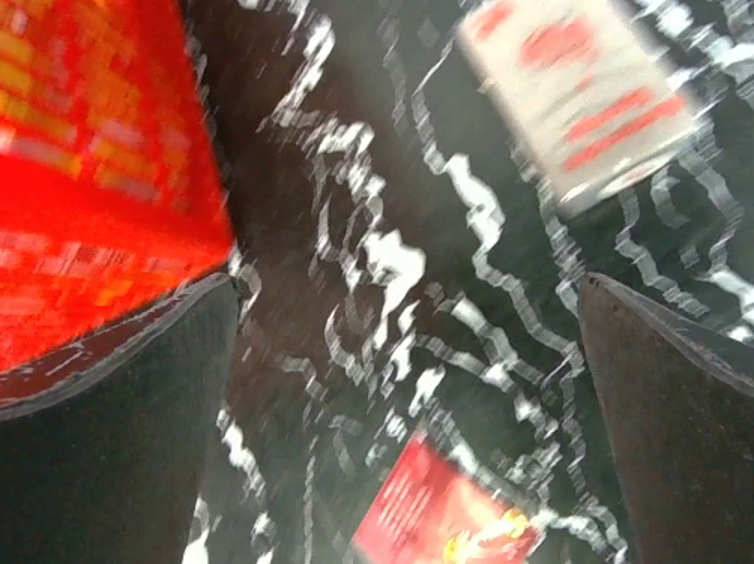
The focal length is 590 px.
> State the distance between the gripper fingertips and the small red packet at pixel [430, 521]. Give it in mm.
167 mm
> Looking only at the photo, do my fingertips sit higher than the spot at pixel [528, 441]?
yes
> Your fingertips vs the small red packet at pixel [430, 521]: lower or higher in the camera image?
higher
